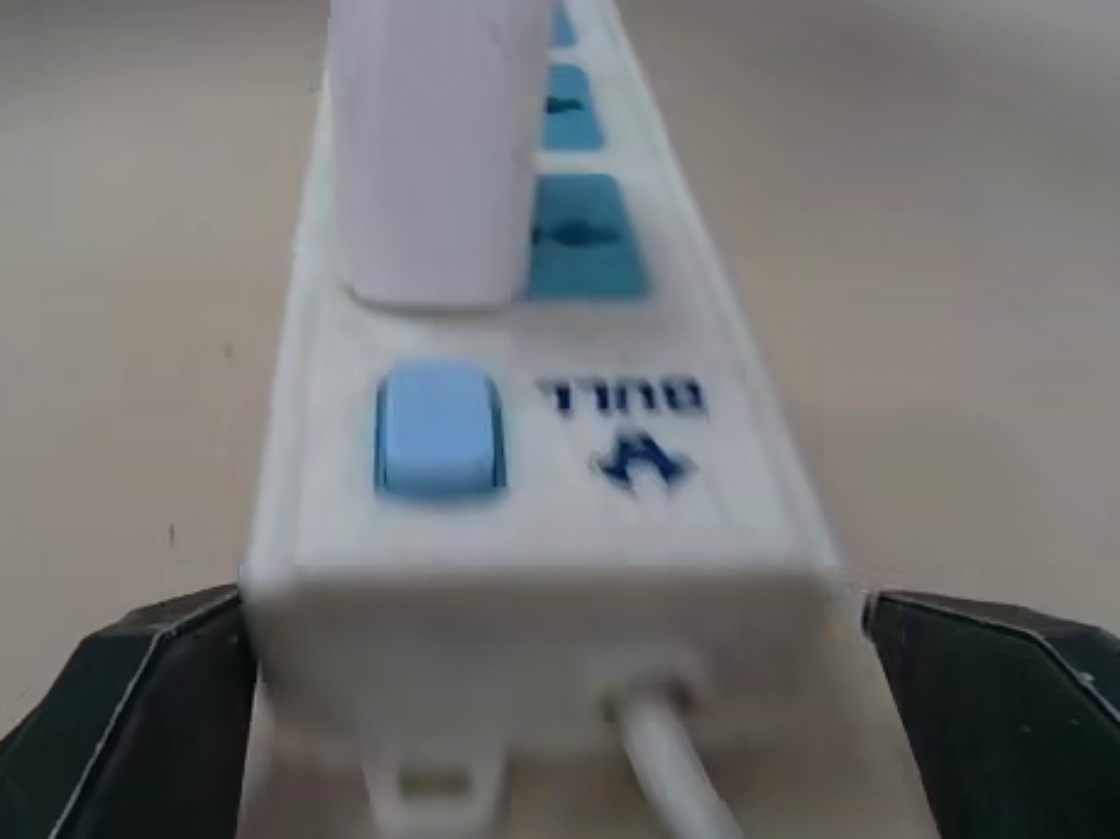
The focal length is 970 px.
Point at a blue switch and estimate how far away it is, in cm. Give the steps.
Location: (438, 409)
Edges: (377, 431), (500, 431)
Apparent span = 500 - 377 = 123 px
Physical span ≈ 1.1 cm
Distance from the camera = focal length * physical span / apparent span = 970 * 1.1 / 123 = 8.7 cm
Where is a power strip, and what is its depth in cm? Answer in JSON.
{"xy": [536, 507], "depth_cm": 8.8}
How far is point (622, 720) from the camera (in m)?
0.097
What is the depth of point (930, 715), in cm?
9.3
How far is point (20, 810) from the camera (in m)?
0.061
